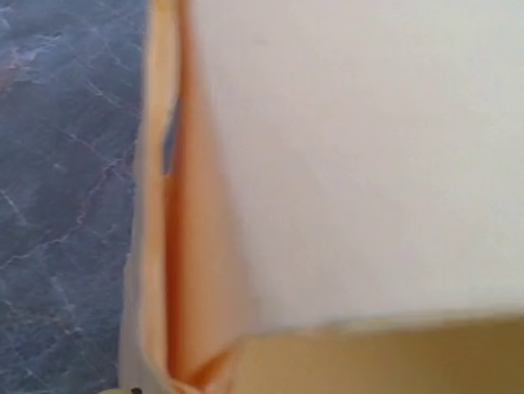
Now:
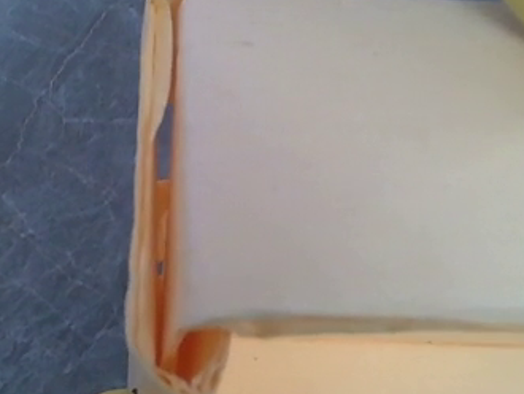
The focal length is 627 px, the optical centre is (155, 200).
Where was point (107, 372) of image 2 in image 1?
out of view
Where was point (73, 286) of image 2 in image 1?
out of view
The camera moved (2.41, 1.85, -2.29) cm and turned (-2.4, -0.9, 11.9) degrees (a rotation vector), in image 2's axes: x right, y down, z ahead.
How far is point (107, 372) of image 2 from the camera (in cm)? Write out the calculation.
In image 1: out of view, so can't triangulate
Estimated depth ≈ 15.1 cm
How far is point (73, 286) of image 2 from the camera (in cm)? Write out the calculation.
In image 1: out of view, so can't triangulate
Estimated depth ≈ 16.3 cm
